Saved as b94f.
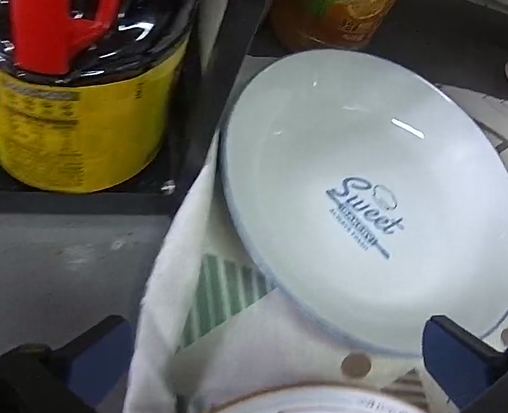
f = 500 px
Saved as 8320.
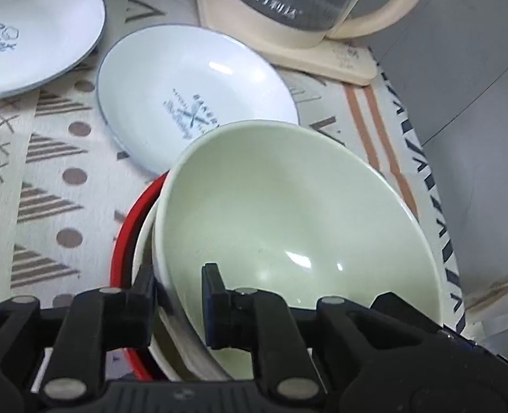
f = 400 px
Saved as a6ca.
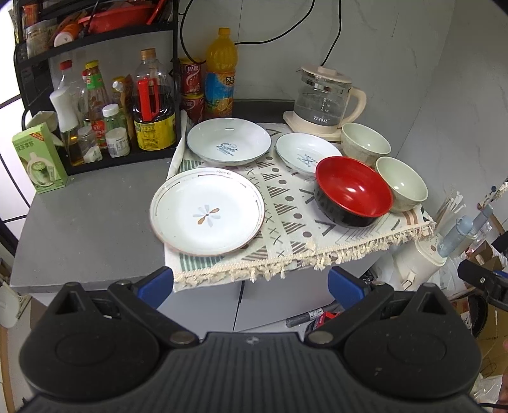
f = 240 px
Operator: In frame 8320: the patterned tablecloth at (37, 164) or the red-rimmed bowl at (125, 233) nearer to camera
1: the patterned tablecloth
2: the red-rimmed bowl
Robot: 2
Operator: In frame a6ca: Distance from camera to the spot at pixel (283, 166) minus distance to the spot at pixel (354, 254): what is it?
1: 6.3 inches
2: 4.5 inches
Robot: 2
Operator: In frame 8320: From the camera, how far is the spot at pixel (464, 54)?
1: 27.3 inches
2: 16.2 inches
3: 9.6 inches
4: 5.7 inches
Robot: 1
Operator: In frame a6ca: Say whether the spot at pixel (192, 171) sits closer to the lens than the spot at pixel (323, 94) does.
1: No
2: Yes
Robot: 2
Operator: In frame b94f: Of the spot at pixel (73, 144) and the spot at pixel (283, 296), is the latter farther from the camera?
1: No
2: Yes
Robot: 2
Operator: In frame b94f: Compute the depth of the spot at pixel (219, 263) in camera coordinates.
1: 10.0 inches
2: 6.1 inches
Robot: 1
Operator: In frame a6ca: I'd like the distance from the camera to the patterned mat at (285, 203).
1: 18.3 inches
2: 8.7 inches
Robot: 1
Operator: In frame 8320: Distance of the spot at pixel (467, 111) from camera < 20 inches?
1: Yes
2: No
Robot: 2
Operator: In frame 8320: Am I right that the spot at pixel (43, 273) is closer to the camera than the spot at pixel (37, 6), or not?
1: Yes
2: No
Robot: 1
